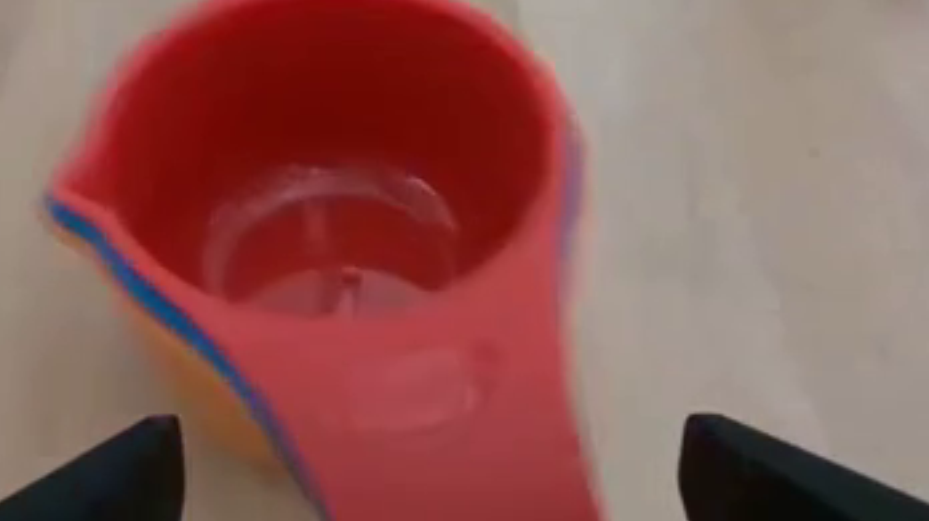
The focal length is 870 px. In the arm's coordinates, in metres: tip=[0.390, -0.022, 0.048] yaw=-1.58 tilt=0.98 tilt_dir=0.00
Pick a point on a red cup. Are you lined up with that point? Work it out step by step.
Red cup: pixel (316, 191)
Going straight down, the gripper lands at: (428, 448)
Gap right in the picture ≈ -0.017 m
Gap up in the picture ≈ 0.073 m
Picture right, in the arm's axes = (cos(yaw), sin(yaw)) = (cos(-1.58), sin(-1.58)) = (-0.009, -1.000)
Picture up, in the arm's axes = (-sin(yaw), cos(yaw)) = (1.000, -0.009)
Move = gap right · picture right + gap up · picture up = -0.017 · (-0.009, -1.000) + 0.073 · (1.000, -0.009) = (0.073, 0.016) m
Goal = tip + move = (0.390, -0.022) + (0.073, 0.016) = (0.463, -0.006) m
Length of the move = √(0.073² + 0.016²) = 0.075 m
Lined up (within 0.02 m)? 0.075 ≥ 0.02, so no
